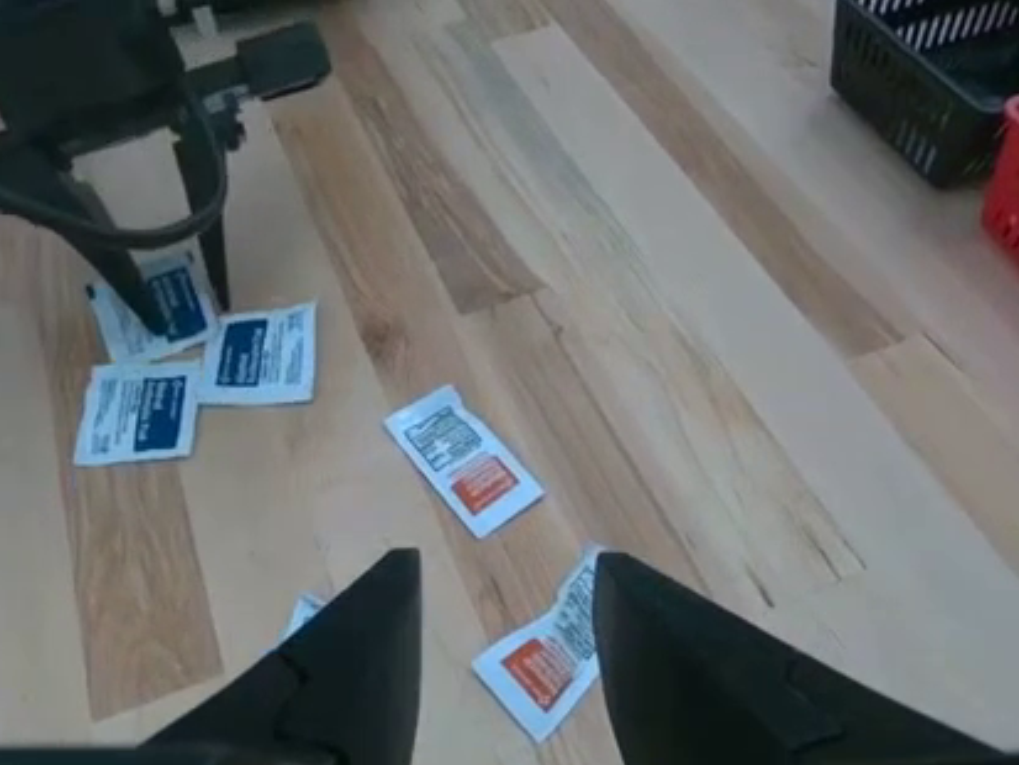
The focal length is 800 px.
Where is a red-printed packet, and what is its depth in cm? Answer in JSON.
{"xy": [477, 477], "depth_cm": 30.2}
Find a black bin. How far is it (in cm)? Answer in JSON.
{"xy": [894, 57], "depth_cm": 34.9}
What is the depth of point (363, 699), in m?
0.066
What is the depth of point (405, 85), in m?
0.439
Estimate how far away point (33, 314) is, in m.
0.368
